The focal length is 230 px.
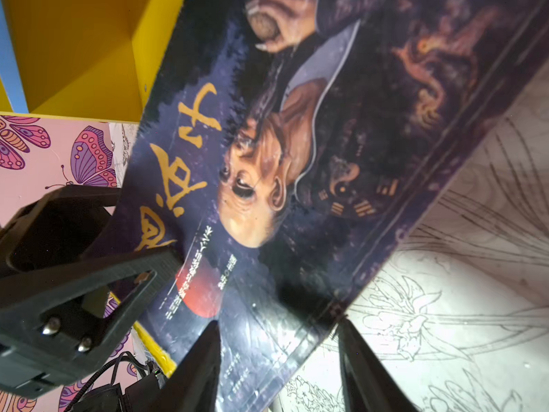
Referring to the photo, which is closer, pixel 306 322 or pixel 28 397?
pixel 306 322

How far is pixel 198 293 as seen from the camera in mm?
136

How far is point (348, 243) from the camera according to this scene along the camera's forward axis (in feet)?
0.279

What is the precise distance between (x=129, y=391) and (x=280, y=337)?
509mm

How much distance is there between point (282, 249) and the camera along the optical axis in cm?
10.1

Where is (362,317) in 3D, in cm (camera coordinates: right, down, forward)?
(5.2, 6.2, 14.0)

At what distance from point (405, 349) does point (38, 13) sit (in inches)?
18.70

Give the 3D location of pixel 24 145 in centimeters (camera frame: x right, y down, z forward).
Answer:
(-57.6, -13.0, 54.7)

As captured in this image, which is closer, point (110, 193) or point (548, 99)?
point (548, 99)

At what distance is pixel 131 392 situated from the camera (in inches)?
17.64

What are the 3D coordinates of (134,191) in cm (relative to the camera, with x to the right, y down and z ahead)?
(-9.1, -0.9, 15.4)

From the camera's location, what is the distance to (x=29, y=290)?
110mm

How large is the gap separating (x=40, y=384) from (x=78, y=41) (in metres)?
0.358

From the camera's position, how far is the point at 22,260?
0.423 feet

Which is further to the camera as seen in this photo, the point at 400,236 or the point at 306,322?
the point at 306,322

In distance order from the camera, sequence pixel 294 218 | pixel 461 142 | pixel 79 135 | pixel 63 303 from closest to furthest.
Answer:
pixel 461 142 < pixel 294 218 < pixel 63 303 < pixel 79 135

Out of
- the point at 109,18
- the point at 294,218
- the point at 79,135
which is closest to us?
the point at 294,218

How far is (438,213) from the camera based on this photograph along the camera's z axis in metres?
0.105

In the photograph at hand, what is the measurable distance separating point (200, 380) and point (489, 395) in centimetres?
12.0

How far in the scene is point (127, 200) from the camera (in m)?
0.158

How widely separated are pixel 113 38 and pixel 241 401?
429 mm

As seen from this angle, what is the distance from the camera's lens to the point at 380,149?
0.246ft

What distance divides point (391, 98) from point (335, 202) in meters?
0.036
